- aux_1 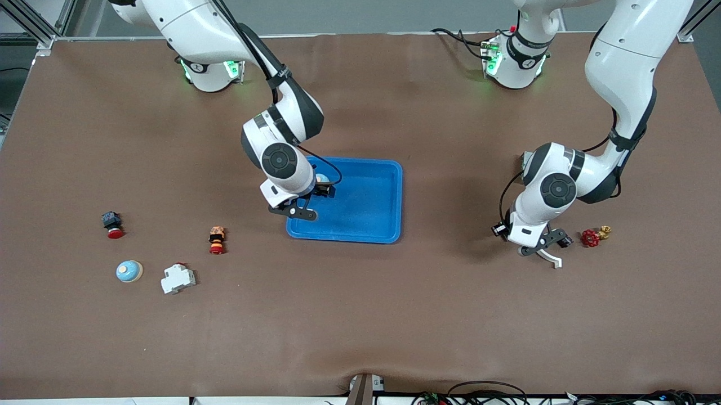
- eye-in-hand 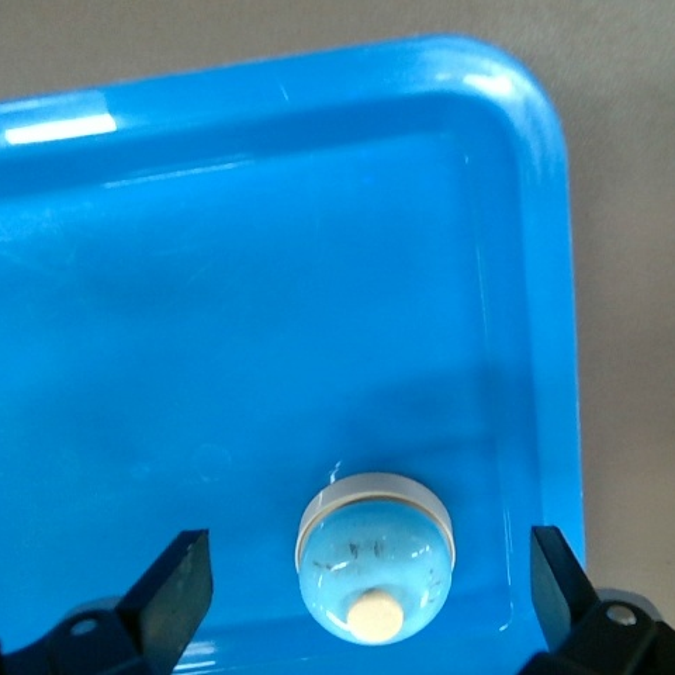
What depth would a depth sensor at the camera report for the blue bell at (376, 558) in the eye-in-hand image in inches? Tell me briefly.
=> Its depth is about 7.5 in.
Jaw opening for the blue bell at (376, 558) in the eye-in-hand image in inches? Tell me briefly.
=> About 2.4 in, judging by the image.
